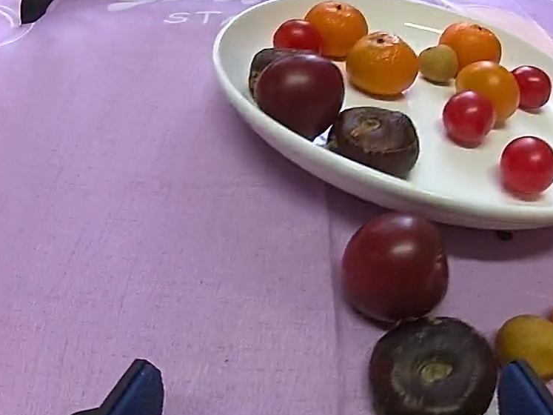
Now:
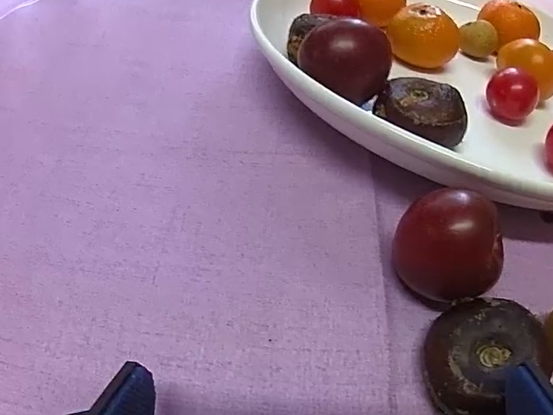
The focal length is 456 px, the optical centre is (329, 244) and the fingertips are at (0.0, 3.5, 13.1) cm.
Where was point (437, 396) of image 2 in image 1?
[382, 411]
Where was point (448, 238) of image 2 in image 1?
[389, 262]
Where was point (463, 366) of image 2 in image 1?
[404, 382]
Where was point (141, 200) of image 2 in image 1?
[111, 232]
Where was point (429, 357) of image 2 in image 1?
[374, 374]
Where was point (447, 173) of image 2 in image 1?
[396, 199]
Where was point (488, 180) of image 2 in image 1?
[435, 204]
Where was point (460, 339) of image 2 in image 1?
[402, 357]
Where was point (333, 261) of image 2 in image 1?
[286, 286]
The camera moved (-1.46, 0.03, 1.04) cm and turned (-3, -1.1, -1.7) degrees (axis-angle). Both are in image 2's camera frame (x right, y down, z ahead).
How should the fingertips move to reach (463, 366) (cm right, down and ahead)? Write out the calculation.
Match in image 1: (404, 382)
Lens distortion: small
Corrected for the turn = (404, 382) rotated by (3, 1.1, 1.7) degrees = (408, 359)
Parallax in x = 408 − 463 = -55 px
Pixels from centre = 408 − 329 = 79 px
Depth = (focal length × move right − pixels from centre × move ahead) / parallax = (456 × (-1.46) − 79 × 1.04) / (-55) = (-665.76 − 82.16) / (-55) = -747.92 / (-55) = 13.6 cm
Right of the camera ≈ 4.2 cm
Down from the camera ≈ 3.9 cm
Offset = (right, down, depth) − fingertips = (4.2, 3.9, 13.6) − (0.0, 3.5, 13.1) = (4.2, 0.4, 0.5) cm
If I closed now, would that point be between the fingertips? maybe
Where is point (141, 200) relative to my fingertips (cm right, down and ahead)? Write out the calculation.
Match in image 1: (111, 232)
Lens distortion: too large to triangulate
Estimated depth ≈ 16.7 cm
Right of the camera ≈ -7.3 cm
Down from the camera ≈ -1.7 cm
Offset = (right, down, depth) − fingertips = (-7.3, -1.7, 16.7) − (0.0, 3.5, 13.1) = (-7.3, -5.2, 3.6) cm
If I closed now, would that point be between the fingertips? no
